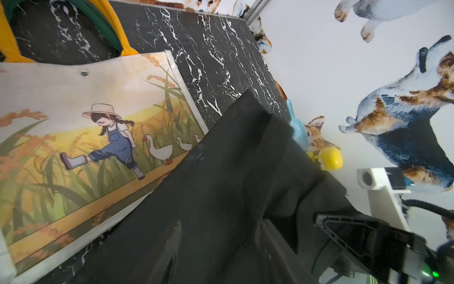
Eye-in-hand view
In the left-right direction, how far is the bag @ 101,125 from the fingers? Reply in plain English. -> 197 mm to the left to line up with the bag @ 101,125.
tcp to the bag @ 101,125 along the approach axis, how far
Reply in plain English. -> 179 mm along the approach axis.
